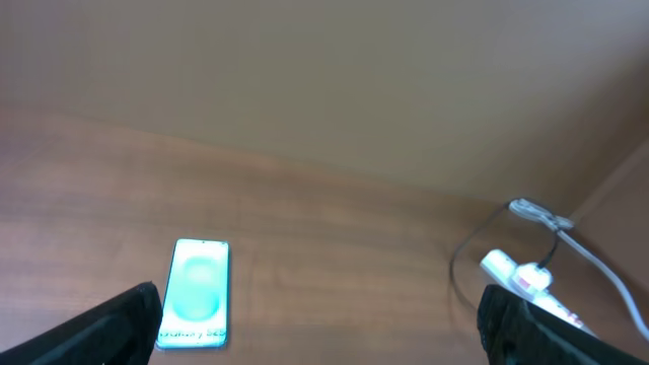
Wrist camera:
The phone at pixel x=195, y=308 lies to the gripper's left.
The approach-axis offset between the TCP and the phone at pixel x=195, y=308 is 185 millimetres.
